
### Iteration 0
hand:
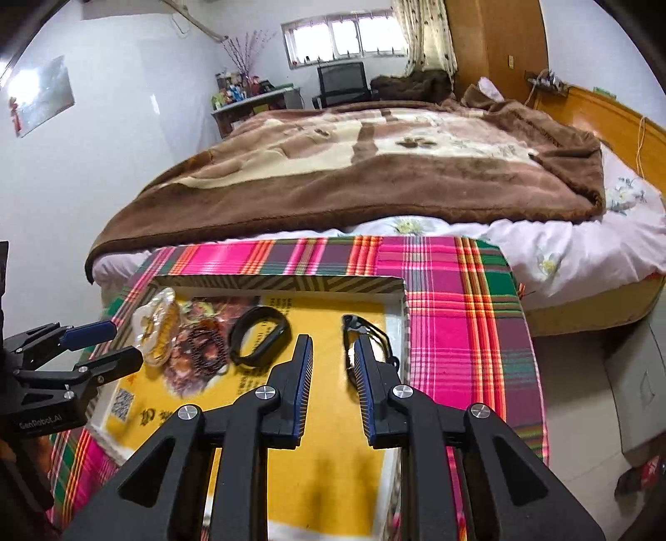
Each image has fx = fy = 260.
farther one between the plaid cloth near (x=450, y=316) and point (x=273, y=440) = The plaid cloth near (x=450, y=316).

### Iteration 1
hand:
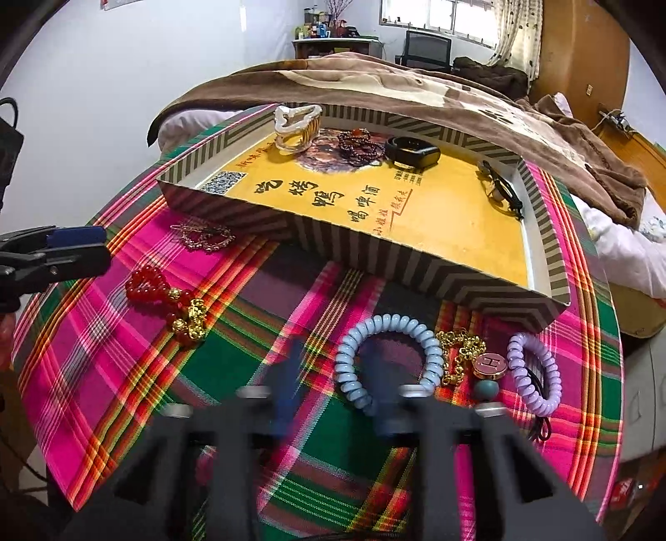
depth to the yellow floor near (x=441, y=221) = 0.185 meters.
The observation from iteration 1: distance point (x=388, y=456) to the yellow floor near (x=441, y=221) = 0.167 meters.

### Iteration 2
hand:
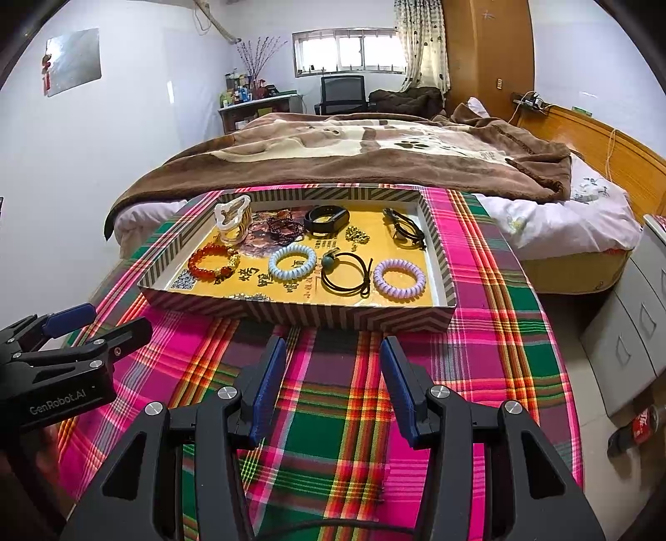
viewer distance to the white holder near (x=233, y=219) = 0.308 meters.
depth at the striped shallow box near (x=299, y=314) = 0.209 meters.
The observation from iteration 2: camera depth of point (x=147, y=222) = 0.559 meters.
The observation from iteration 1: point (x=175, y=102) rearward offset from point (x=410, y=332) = 0.374 meters.

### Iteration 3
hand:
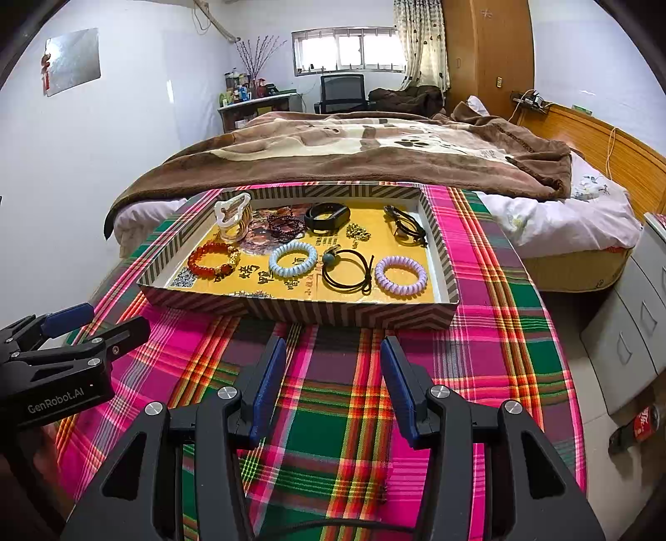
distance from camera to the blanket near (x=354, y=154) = 0.721 meters.
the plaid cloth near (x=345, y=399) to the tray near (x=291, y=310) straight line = 0.084 meters.
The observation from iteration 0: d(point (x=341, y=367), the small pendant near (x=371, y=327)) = 0.045 meters.
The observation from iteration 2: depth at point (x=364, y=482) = 0.124 meters.
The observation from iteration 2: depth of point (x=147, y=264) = 0.324 meters.
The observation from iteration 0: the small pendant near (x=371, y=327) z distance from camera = 0.224 meters.
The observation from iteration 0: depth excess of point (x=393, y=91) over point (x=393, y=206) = 1.158 meters.
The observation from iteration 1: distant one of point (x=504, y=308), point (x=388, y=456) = Point (x=504, y=308).
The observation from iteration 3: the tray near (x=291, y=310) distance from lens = 0.207 meters.
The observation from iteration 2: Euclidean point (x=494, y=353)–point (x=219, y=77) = 2.900 meters.
